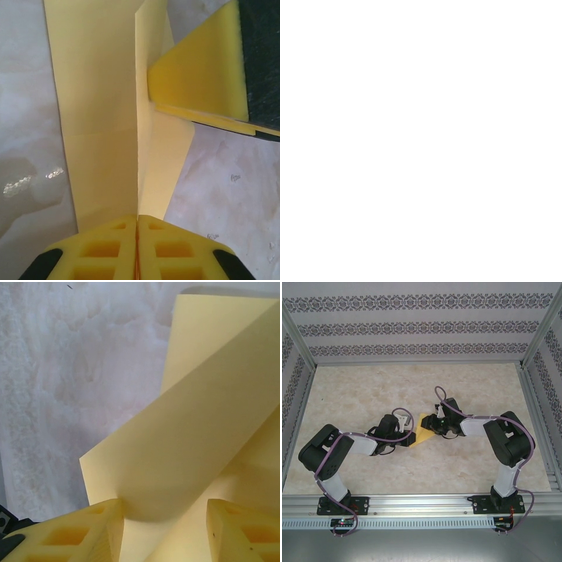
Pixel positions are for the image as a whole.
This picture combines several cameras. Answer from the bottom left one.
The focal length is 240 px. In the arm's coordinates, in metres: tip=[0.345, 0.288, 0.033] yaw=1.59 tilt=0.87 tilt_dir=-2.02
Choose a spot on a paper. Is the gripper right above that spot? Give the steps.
Paper: at (212, 425)
Where the gripper would land: (172, 506)
Error right in the picture ≈ 0.012 m
Error up in the picture ≈ 0.034 m
Picture right, in the arm's axes = (cos(yaw), sin(yaw)) = (cos(1.59), sin(1.59)) = (-0.019, 1.000)
Picture up, in the arm's axes = (-sin(yaw), cos(yaw)) = (-1.000, -0.019)
Move = error right × picture right + error up × picture up = 0.012 × (-0.019, 1.000) + 0.034 × (-1.000, -0.019) = (-0.034, 0.011) m
Target = tip + move = (0.345, 0.288) + (-0.034, 0.011) = (0.311, 0.299) m
Length of the move = √((-0.034)² + 0.011²) = 0.036 m
Lined up (within 0.02 m)? 0.036 ≥ 0.02, so no
